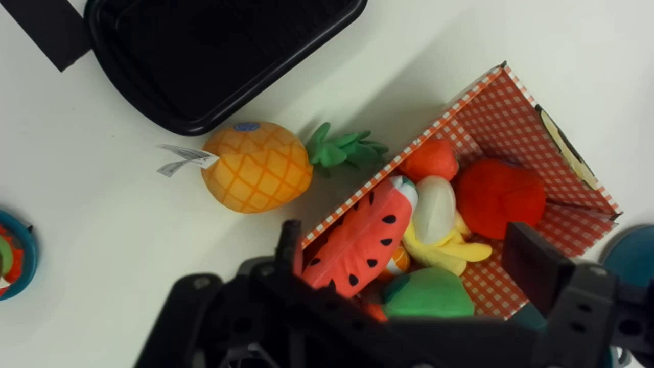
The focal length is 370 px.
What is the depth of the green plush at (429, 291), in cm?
32.2
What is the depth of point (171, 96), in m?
0.37
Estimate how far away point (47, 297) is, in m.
0.39
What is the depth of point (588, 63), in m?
0.41
